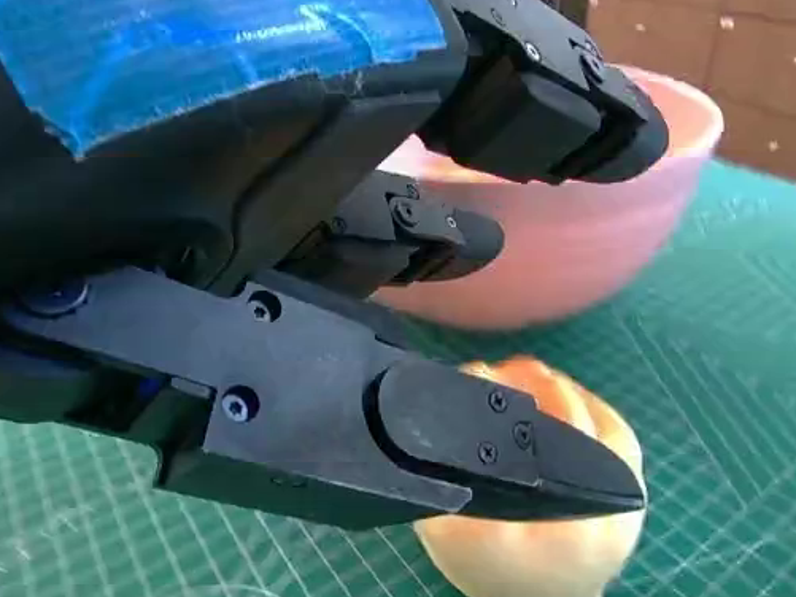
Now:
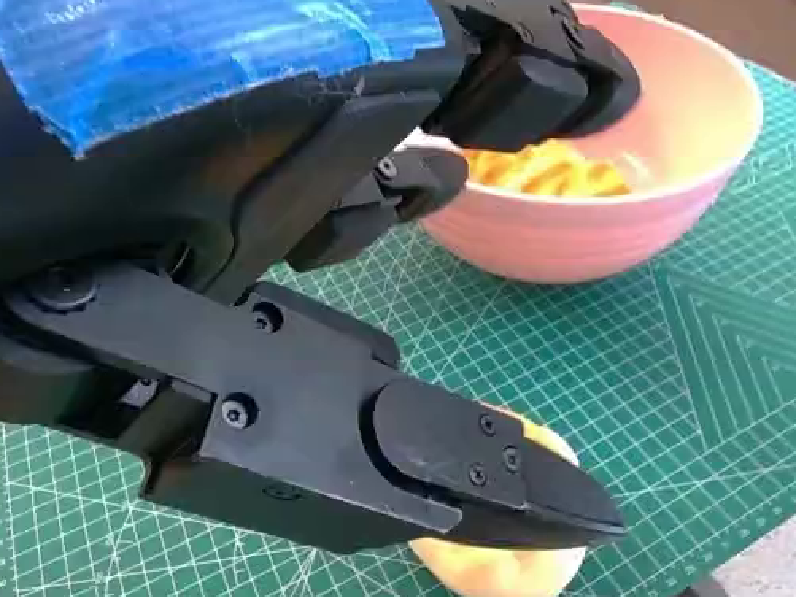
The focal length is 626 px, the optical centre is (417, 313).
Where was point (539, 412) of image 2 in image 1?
hidden
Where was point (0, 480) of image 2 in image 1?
out of view
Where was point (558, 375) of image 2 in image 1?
hidden
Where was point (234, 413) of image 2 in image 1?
on the gripper
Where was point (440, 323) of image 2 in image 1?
hidden
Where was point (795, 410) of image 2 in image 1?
out of view
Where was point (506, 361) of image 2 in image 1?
hidden
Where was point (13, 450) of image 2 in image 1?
out of view
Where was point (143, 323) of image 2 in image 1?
on the gripper
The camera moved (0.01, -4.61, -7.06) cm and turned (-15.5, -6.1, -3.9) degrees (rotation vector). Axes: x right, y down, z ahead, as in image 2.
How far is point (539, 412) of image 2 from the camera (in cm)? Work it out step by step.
In image 1: hidden, so can't triangulate
Depth by eye: about 29.8 cm
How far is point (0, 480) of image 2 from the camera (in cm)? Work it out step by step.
In image 1: out of view, so can't triangulate
Depth by eye: about 28.7 cm
